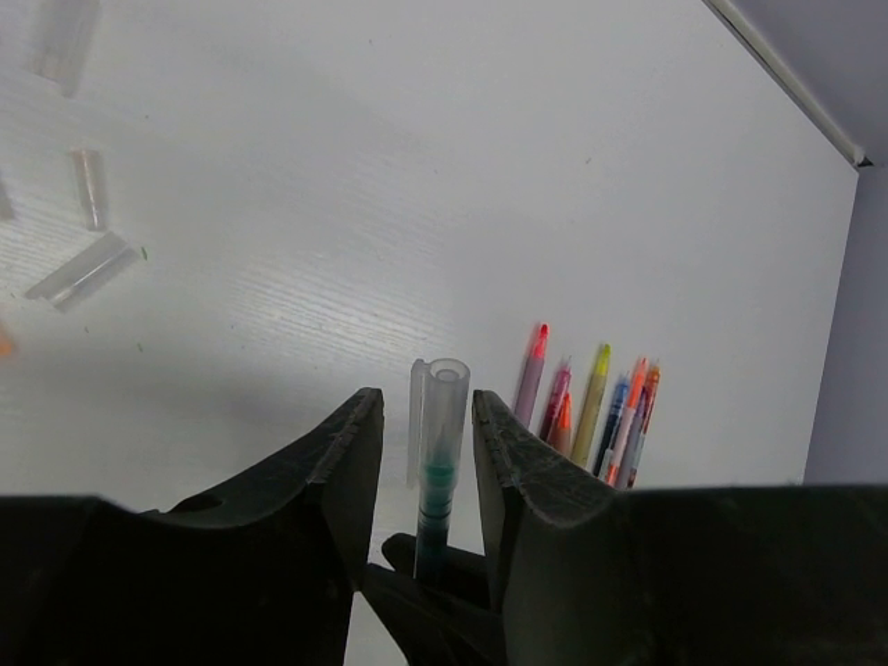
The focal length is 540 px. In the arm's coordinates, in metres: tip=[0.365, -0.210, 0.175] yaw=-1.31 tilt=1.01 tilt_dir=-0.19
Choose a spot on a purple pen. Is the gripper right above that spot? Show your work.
Purple pen: pixel (529, 387)
Going straight down, the gripper lands at: (262, 369)
Gap right in the image ≈ 0.179 m
Gap up in the image ≈ -0.021 m
Image right, in the arm's axes = (cos(yaw), sin(yaw)) = (cos(-1.31), sin(-1.31)) = (0.258, -0.966)
Image up, in the arm's axes = (-sin(yaw), cos(yaw)) = (0.966, 0.258)
Move = gap right * image right + gap up * image up = 0.179 * (0.258, -0.966) + (-0.021) * (0.966, 0.258) = (0.026, -0.178) m
Goal = tip + move = (0.365, -0.210) + (0.026, -0.178) = (0.391, -0.388) m
Distance to move = sqrt(0.026^2 + (-0.178)^2) = 0.180 m
Lined up (within 0.02 m)? 0.180 >= 0.02, so no
